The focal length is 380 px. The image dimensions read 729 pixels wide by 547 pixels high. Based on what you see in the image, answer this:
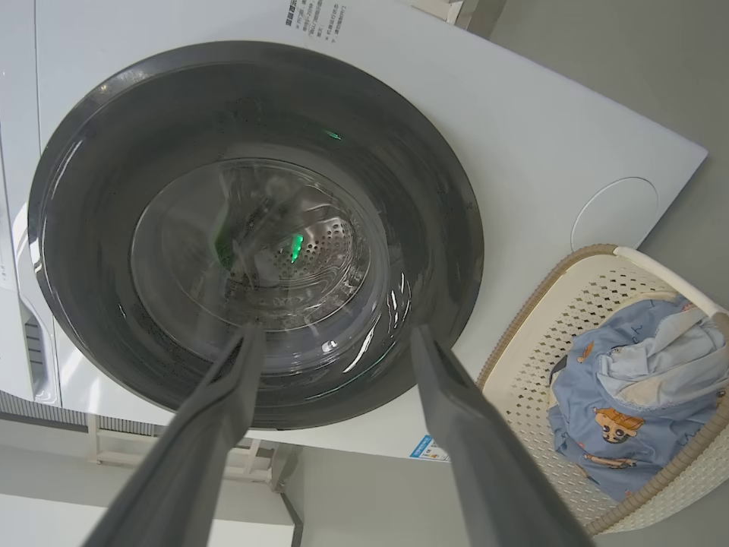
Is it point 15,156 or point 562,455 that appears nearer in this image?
point 15,156

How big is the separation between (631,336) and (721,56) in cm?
35.6

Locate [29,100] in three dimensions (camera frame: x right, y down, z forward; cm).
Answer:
(-28.9, -15.0, 29.1)

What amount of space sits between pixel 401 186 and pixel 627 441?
343 mm

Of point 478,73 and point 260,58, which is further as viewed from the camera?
point 478,73

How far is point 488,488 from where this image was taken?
0.068m

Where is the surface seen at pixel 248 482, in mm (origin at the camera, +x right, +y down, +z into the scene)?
(-542, 979, 1716)

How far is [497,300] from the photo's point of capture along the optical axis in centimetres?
49.6

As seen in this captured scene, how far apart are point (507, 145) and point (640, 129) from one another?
0.142 m

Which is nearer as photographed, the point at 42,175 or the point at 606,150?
the point at 42,175

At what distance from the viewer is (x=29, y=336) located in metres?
0.416

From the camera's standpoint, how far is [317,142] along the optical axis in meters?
0.333

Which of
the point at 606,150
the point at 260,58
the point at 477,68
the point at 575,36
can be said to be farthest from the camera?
the point at 575,36

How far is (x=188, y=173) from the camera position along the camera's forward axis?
1.172 feet

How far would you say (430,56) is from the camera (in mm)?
335

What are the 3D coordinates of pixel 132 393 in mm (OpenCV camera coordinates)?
(-290, 150, 443)

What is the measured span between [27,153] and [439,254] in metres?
0.406

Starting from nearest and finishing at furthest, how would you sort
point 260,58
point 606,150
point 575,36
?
point 260,58, point 606,150, point 575,36

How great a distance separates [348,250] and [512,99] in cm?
23.2

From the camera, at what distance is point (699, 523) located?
0.381 m

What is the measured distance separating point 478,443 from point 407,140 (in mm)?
289

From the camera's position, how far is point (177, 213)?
39.1cm

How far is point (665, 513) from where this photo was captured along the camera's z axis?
0.366 m
